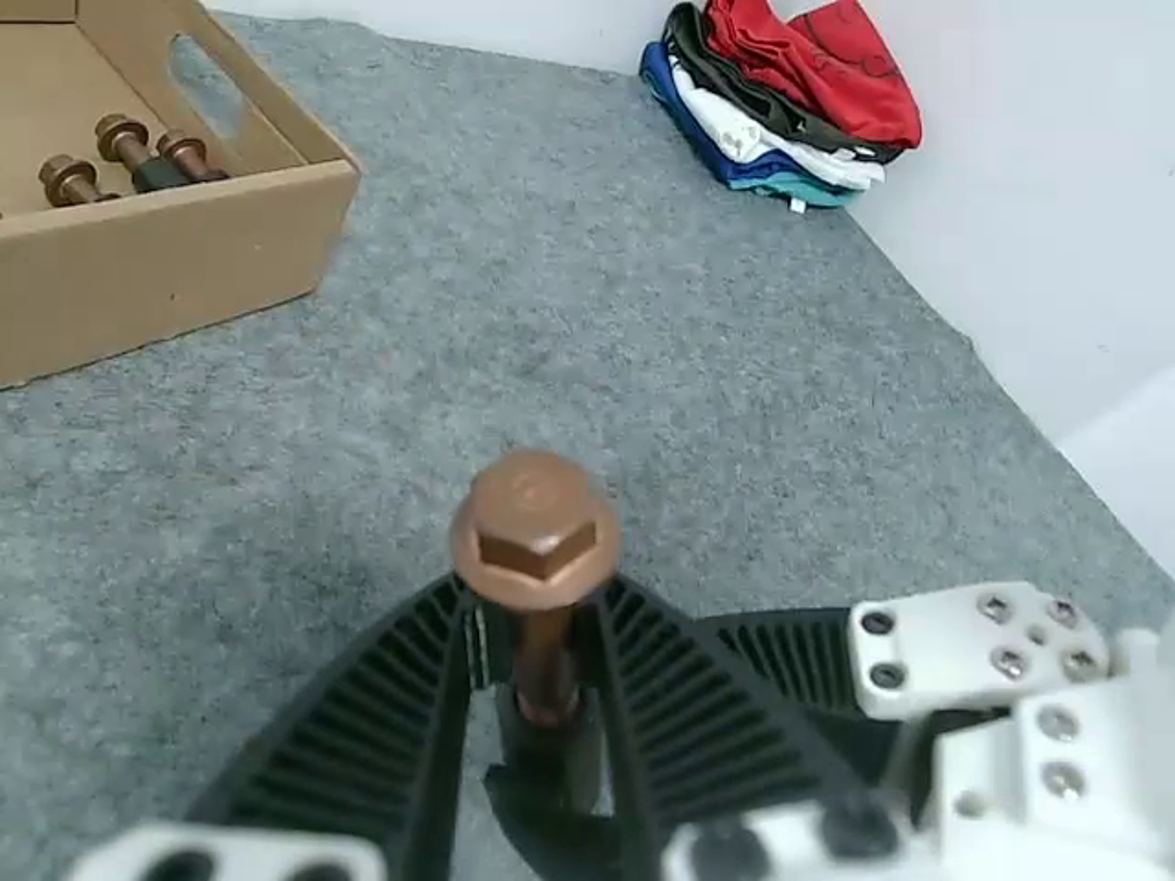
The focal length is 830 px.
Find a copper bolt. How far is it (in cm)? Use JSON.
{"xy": [537, 531], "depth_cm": 9.9}
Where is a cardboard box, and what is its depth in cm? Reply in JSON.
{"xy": [103, 279], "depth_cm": 26.4}
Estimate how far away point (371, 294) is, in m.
0.374
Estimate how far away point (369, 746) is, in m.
0.086
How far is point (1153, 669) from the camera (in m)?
0.115
